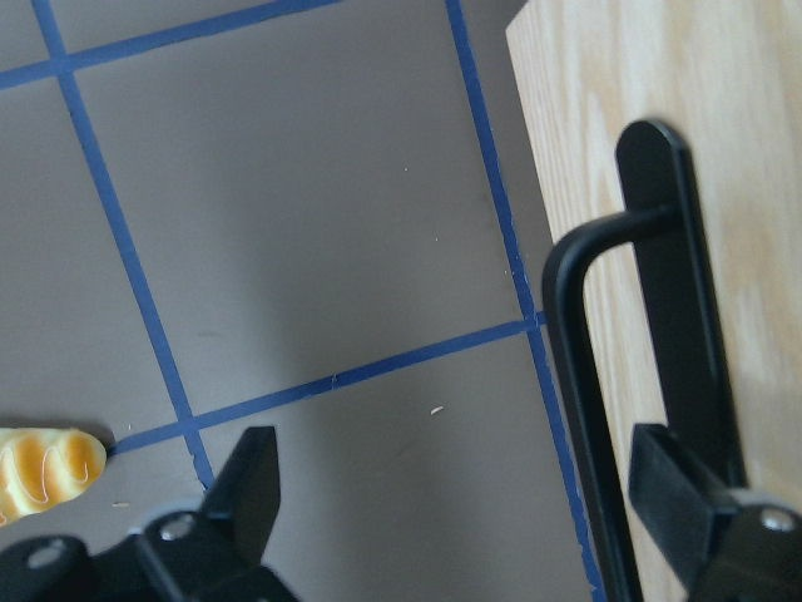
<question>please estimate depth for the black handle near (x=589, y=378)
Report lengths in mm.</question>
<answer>approx. 142 mm</answer>
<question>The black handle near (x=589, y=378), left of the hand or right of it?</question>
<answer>right</answer>
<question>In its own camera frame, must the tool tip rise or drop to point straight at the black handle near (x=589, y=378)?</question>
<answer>up</answer>
